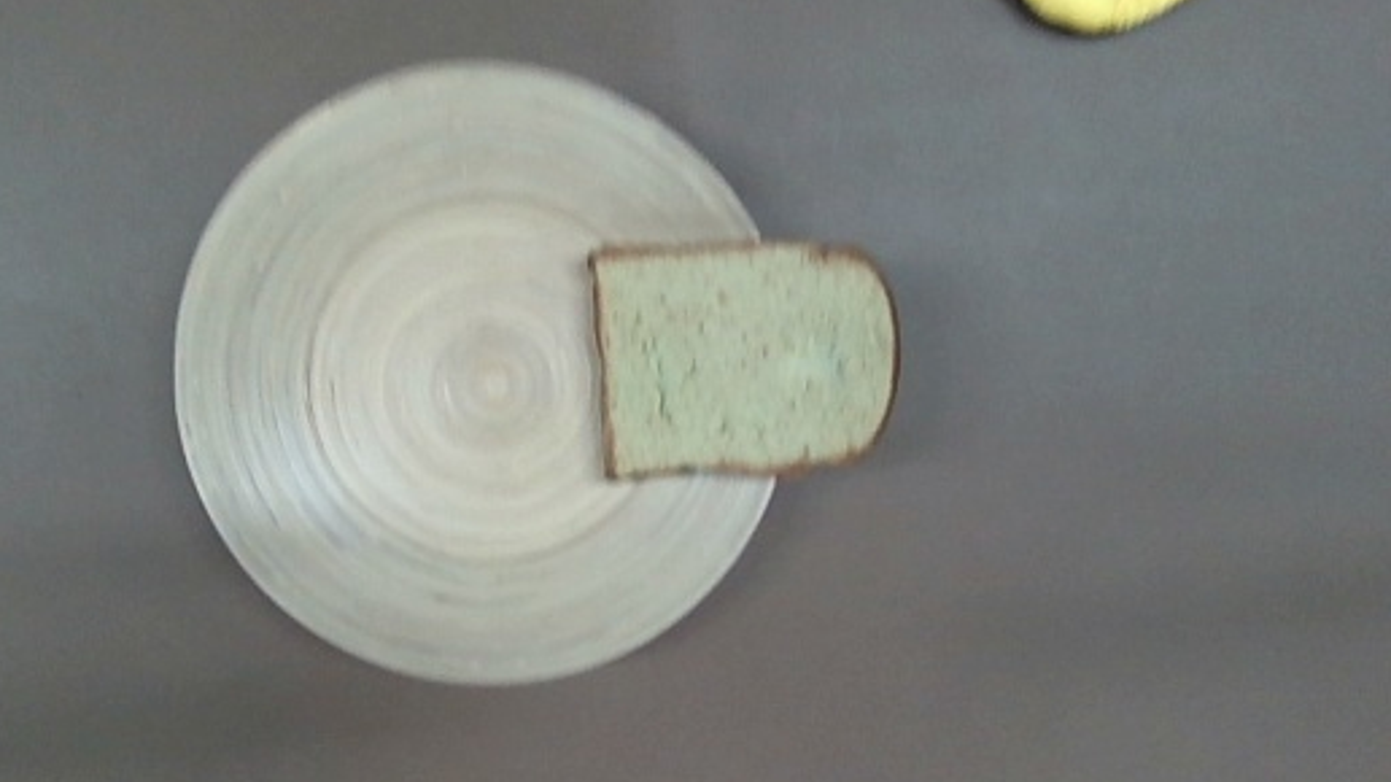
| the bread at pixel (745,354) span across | 13.8 cm |
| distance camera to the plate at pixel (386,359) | 53.5 cm |
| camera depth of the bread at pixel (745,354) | 49.1 cm |
